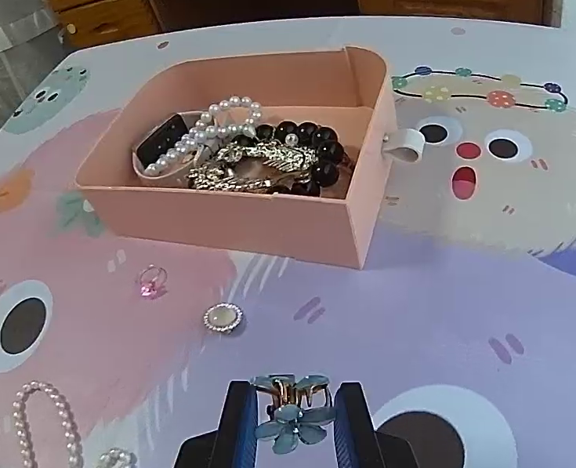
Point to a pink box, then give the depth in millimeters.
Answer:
(240, 214), 238 millimeters

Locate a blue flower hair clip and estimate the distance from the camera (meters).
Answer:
(291, 418), 0.125 meters

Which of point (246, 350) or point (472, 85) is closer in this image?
point (246, 350)

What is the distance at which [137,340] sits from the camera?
24.7 cm

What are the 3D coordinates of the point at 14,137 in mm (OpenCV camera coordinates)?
(-292, -110, 451)

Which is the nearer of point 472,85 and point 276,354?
point 276,354

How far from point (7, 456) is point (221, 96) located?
283 millimetres

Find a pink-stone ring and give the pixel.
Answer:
(152, 282)

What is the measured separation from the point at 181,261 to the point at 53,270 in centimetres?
10.1

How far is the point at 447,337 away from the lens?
20.7 centimetres

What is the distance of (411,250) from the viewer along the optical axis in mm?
241

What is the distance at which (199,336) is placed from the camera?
240mm

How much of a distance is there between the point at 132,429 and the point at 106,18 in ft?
3.855

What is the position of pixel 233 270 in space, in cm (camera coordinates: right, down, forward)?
(-3.0, 2.0, 26.1)

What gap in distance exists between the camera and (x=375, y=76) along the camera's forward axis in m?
0.284

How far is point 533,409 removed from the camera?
0.175m

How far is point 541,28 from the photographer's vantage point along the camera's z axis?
35.2 centimetres

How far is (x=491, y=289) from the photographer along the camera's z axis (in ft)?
0.709

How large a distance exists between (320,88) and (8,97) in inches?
56.77

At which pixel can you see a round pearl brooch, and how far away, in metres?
(222, 320), 0.239 metres

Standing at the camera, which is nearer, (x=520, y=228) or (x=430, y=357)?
(x=430, y=357)
